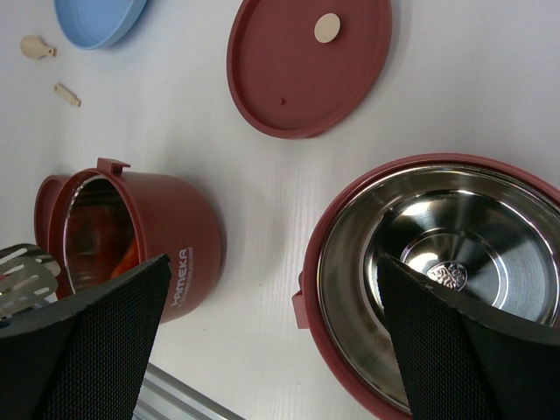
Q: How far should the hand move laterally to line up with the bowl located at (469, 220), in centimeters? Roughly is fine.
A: 12 centimeters right.
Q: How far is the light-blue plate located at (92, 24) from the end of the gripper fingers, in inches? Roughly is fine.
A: Approximately 18 inches.
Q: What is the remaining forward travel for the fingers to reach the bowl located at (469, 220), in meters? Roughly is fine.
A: Approximately 0.05 meters.
